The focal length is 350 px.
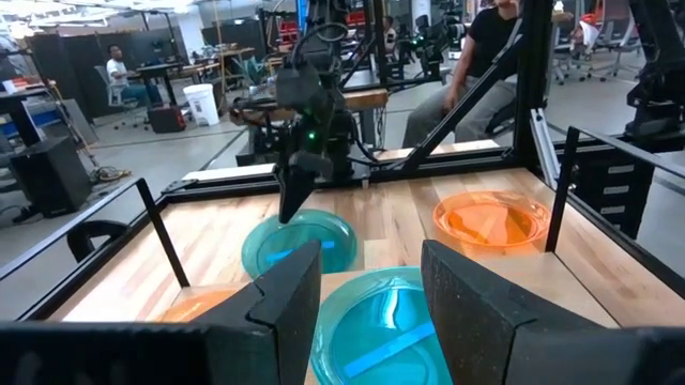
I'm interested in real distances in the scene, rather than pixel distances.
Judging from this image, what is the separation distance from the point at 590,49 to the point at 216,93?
16.654ft

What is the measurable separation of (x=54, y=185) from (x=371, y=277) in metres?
3.452

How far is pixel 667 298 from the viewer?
348mm

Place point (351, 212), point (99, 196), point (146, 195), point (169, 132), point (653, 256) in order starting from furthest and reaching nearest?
point (169, 132), point (99, 196), point (351, 212), point (653, 256), point (146, 195)

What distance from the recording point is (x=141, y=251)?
1.851 ft

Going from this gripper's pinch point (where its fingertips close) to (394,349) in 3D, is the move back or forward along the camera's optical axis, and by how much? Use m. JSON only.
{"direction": "forward", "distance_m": 0.171}

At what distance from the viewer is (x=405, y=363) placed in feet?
0.876

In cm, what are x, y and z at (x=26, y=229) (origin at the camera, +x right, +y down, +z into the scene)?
(-250.8, 26.1, 269.7)

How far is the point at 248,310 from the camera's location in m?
0.062

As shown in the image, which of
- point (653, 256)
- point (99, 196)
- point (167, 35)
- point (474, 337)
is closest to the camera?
point (474, 337)

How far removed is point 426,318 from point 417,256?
16.6 cm

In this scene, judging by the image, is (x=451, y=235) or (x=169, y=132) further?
(x=169, y=132)

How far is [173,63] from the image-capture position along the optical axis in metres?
4.453

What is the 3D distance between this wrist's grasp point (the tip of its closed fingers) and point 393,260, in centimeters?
36.5

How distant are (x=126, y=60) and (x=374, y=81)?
4.147m

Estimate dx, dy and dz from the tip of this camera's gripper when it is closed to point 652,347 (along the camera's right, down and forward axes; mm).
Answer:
(22, -3, -73)

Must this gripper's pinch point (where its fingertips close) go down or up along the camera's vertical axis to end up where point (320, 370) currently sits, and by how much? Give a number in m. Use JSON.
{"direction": "down", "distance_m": 0.116}

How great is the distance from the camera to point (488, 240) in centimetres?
47.5

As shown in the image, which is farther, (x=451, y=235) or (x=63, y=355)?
(x=451, y=235)

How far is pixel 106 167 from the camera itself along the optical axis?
365.7 cm

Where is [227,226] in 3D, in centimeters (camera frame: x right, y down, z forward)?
(-20.7, 5.3, 61.0)

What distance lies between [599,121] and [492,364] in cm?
353.8

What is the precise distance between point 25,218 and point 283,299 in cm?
385.9

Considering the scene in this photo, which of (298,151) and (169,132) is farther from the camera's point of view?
(169,132)

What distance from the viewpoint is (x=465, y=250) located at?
1.516 feet

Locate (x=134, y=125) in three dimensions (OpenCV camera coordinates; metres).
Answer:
(-3.128, -1.049, 5.104)

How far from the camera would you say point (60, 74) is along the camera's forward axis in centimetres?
410.9
